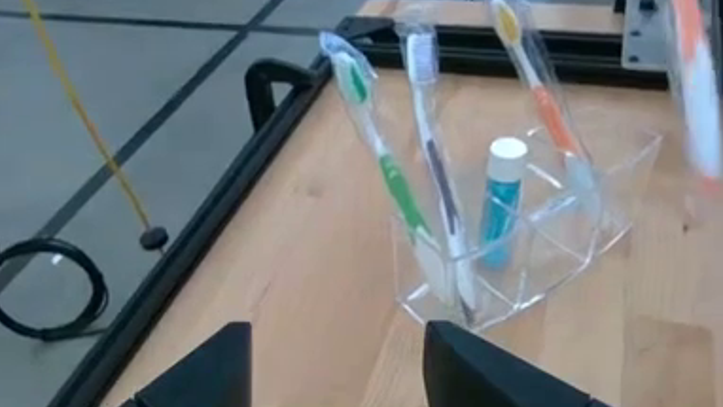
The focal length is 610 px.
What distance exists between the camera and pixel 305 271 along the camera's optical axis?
0.454 meters

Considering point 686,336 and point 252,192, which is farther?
point 252,192

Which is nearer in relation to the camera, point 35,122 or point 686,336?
point 686,336

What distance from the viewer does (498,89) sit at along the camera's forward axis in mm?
634

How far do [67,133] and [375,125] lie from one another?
2.224 meters

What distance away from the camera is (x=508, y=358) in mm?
91

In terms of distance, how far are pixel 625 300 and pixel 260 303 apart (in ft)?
0.800

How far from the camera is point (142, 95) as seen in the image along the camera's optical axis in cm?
242.2

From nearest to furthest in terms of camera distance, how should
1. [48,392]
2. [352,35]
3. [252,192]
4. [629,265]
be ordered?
[629,265] < [252,192] < [352,35] < [48,392]

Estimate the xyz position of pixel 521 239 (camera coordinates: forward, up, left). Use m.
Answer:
(0.469, -0.027, -0.115)

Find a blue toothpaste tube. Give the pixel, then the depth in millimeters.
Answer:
(502,190), 404 millimeters

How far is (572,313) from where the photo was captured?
16.41 inches

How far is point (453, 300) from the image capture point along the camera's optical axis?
39.8 cm

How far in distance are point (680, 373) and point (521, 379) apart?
34.7 centimetres

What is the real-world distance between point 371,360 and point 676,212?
0.852ft

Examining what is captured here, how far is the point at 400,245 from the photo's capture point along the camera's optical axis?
47.1 centimetres

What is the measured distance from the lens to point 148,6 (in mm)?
3136

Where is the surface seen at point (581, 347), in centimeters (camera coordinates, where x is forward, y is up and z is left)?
(39.5, -9.0, -13.4)
